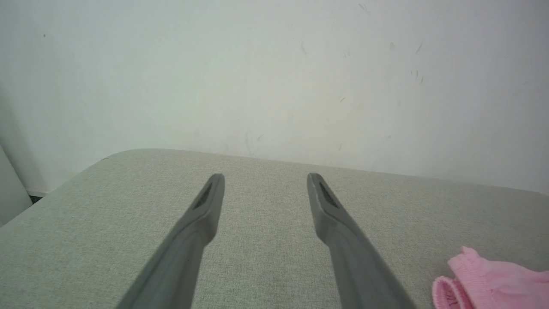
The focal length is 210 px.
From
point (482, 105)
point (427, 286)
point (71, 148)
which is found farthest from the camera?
point (71, 148)

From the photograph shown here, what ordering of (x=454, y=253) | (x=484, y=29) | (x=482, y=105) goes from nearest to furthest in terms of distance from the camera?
(x=454, y=253) < (x=484, y=29) < (x=482, y=105)

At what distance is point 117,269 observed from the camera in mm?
202

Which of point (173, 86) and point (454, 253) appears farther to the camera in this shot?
point (173, 86)

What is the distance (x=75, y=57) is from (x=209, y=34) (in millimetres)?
353

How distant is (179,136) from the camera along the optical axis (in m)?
0.595

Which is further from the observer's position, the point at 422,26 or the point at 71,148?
the point at 71,148

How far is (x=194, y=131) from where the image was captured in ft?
1.921

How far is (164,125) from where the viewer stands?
58.1 centimetres

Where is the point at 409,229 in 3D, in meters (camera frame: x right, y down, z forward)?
(0.187, 0.108, 0.277)

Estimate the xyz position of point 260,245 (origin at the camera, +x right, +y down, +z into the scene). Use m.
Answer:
(-0.012, 0.108, 0.236)

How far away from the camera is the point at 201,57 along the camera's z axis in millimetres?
497

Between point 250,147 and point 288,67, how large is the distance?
0.239 m

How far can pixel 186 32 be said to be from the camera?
1.554ft

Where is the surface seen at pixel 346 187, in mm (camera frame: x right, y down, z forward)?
(130, 65, 361)

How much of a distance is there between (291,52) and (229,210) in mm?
379

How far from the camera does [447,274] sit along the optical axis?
0.723 feet

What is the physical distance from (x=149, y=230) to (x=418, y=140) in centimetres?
63.9

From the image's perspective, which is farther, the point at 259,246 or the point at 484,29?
the point at 484,29

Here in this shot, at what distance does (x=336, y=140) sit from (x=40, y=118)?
0.854 meters

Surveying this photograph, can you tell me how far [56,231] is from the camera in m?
0.242

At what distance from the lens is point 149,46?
1.607 ft

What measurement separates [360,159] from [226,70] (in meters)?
0.433
